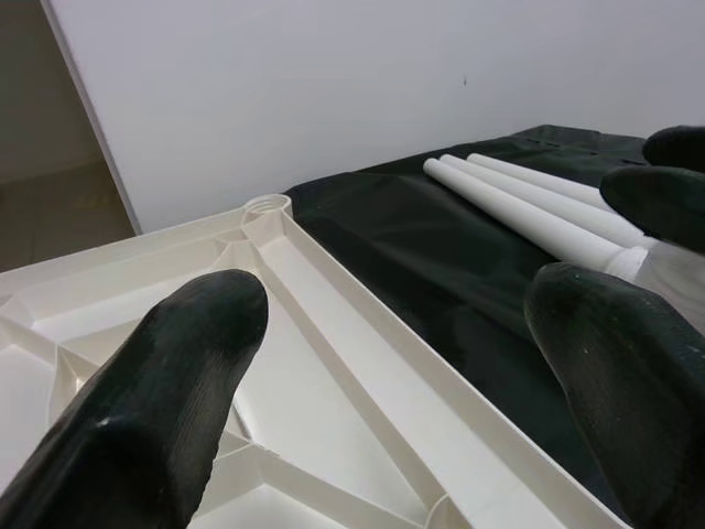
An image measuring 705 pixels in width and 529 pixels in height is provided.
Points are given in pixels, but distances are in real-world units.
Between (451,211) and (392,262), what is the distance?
0.13m

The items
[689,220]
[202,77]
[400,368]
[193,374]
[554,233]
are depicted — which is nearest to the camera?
[193,374]

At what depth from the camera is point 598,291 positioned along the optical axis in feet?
0.26

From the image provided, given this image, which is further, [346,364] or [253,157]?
[253,157]

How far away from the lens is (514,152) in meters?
0.61

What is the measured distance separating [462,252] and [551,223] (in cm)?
8.8

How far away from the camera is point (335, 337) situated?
31.8cm

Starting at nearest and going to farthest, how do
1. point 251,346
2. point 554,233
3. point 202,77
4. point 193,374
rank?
point 193,374 → point 251,346 → point 554,233 → point 202,77

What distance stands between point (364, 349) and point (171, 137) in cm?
32.3

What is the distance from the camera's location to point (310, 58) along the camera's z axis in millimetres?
510

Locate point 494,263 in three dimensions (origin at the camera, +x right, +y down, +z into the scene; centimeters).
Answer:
(12.1, 0.2, 38.8)

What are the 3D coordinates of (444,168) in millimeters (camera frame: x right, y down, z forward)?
(109, -116, 548)

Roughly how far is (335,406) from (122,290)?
23.2 cm

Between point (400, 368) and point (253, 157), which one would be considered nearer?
point (400, 368)

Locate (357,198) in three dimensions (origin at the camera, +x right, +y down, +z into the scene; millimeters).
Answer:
(1, -75, 531)

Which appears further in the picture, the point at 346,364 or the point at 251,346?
the point at 346,364

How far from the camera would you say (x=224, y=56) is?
0.46m

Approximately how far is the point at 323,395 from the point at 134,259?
239 millimetres

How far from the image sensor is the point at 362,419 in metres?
0.26

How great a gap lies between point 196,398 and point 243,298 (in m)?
0.03

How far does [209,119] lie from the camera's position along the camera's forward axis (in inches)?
18.80

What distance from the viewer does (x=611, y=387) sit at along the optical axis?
7.1 centimetres

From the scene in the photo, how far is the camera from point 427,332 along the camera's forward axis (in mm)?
311
